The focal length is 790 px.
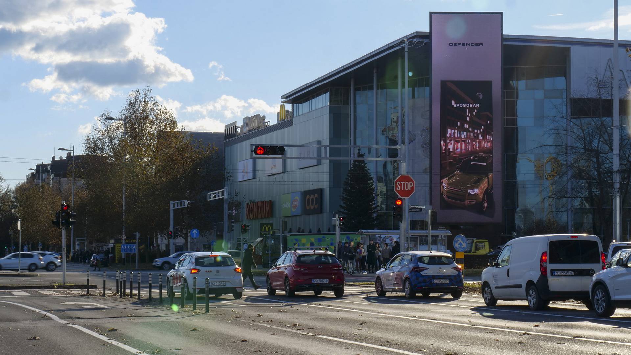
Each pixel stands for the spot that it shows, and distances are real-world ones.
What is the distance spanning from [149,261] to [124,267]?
980 centimetres

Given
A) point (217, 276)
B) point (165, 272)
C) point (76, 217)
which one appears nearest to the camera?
point (217, 276)

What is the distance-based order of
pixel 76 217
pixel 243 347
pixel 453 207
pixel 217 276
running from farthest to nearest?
1. pixel 76 217
2. pixel 453 207
3. pixel 217 276
4. pixel 243 347

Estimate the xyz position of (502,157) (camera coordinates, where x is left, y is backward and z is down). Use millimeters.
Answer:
(-15494, -65312, -1643)

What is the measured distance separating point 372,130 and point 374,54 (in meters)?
7.72

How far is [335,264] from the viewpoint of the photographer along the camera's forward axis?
83.0 ft

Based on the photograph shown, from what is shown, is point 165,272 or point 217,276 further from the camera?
point 165,272

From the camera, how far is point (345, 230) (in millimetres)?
68000

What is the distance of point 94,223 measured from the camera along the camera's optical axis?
6819cm

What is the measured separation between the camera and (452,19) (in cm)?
6419

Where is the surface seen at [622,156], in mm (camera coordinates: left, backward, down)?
(-14791, -38062, -989)

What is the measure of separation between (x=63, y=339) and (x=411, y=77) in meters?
59.7

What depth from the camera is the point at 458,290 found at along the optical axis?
24219 millimetres

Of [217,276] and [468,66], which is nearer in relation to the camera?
[217,276]

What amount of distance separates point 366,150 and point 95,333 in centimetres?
5856

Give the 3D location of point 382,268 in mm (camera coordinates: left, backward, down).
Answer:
(-2251, -26469, 3043)

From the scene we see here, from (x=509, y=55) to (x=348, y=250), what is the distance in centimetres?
3115

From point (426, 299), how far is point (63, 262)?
660 inches

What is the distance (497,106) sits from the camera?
6381 cm

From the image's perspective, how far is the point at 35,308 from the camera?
21.0 meters

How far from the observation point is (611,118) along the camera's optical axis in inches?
1801

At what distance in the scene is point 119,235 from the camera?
2805 inches

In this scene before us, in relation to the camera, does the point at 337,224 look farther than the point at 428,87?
No
